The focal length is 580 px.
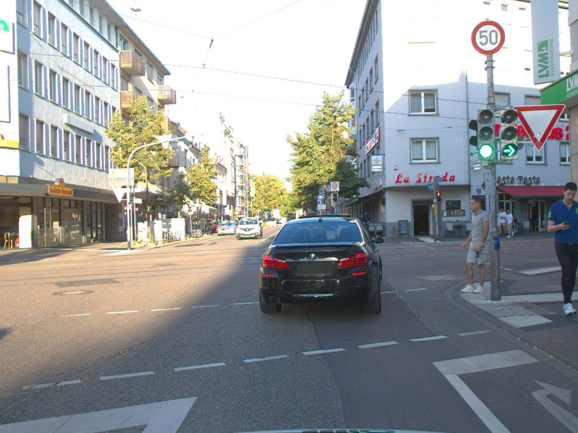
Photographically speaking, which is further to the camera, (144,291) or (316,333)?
(144,291)

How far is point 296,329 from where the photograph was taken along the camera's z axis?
7.85 meters

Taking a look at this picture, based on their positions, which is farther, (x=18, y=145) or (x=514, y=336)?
(x=18, y=145)

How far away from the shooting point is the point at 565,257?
815cm

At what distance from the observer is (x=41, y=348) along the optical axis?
7.16m

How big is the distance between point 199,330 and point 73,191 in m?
26.4

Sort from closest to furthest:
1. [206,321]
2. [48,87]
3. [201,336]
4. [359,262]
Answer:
[201,336] < [359,262] < [206,321] < [48,87]

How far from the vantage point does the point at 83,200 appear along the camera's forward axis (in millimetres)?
37740

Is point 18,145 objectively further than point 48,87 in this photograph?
No

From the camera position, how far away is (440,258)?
18271mm

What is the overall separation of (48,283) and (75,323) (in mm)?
6231

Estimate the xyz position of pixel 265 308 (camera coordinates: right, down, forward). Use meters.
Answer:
(-0.35, 1.32, 8.81)

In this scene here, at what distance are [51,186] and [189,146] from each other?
4489 centimetres

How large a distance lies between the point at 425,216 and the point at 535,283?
1415 inches

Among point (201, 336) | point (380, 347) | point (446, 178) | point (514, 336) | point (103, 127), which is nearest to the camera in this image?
point (380, 347)

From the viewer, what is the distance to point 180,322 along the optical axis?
343 inches

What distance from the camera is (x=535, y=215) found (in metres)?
46.1

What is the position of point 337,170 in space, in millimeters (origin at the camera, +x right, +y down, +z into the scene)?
(3518, -3138, 41741)

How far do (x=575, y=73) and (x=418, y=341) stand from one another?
5842mm

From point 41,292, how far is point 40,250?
2050 centimetres

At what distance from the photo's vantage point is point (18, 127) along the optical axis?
29.7m

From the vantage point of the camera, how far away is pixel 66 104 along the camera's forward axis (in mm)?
36453

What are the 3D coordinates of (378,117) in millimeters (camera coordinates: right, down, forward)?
(6639, -7058, 43227)
